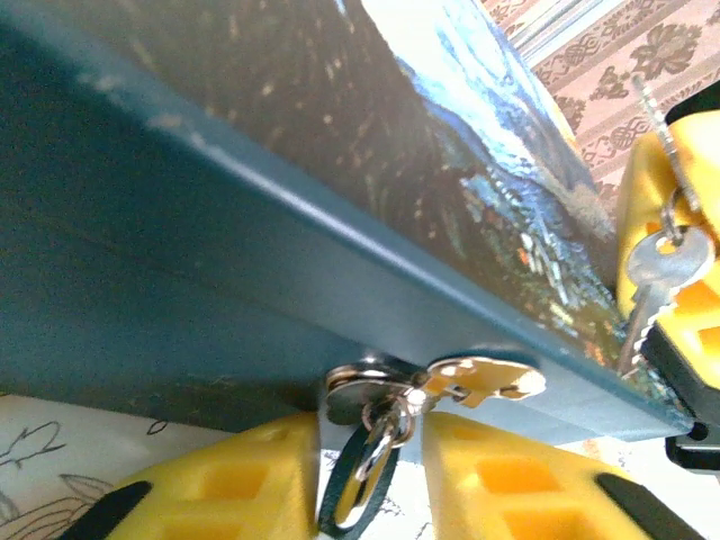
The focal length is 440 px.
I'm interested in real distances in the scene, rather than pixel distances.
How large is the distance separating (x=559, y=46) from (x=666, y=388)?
2.105 ft

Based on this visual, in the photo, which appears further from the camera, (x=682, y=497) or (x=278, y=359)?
(x=682, y=497)

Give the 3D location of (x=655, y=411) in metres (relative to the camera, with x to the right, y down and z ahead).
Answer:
(0.059, 0.029, 0.088)

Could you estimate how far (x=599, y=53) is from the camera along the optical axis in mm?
577

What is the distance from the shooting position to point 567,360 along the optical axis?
0.07m

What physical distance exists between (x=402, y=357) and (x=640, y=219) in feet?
0.20

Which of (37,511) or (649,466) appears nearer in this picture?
(37,511)

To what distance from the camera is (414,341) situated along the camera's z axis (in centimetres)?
6.0

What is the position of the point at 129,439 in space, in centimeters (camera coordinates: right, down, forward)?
(-4.5, 3.2, 8.3)

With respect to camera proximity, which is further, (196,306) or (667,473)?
(667,473)

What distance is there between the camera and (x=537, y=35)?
60.5 cm

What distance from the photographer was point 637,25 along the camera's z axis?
55.0cm

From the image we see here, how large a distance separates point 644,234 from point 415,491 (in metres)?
0.10

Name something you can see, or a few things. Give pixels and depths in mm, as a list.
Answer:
- hasp [486, 377]: 68 mm
- padlock [362, 394]: 77 mm
- key [666, 261]: 84 mm

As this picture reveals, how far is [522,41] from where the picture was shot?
24.17 inches

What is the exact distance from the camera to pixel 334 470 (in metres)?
0.08

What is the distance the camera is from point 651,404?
86 mm
